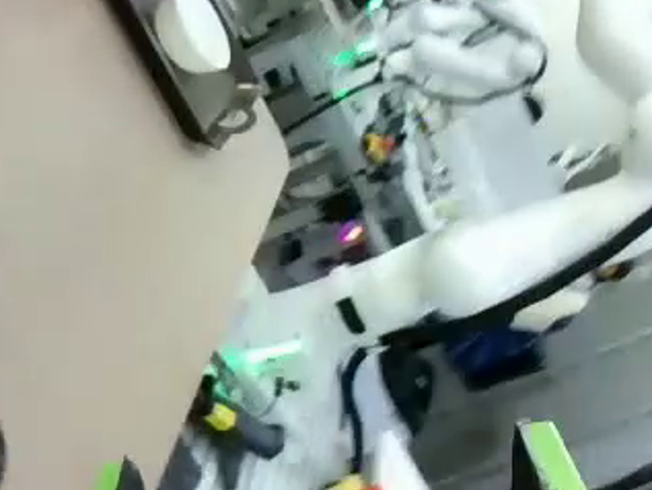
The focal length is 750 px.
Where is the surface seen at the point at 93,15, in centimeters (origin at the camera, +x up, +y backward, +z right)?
(25.0, -76.3, -25.4)

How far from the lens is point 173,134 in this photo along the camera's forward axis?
2.805 ft

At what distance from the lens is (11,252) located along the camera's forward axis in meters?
0.521

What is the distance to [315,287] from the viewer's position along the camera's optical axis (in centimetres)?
107.5

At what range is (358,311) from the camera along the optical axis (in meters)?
1.046

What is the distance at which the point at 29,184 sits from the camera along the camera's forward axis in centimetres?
56.7

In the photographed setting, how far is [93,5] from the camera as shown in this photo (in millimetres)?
773

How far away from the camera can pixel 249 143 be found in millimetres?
1112

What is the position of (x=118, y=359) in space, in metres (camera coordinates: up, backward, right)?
(-0.097, -0.603, -0.172)

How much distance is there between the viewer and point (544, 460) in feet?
0.409

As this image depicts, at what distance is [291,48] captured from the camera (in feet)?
7.411
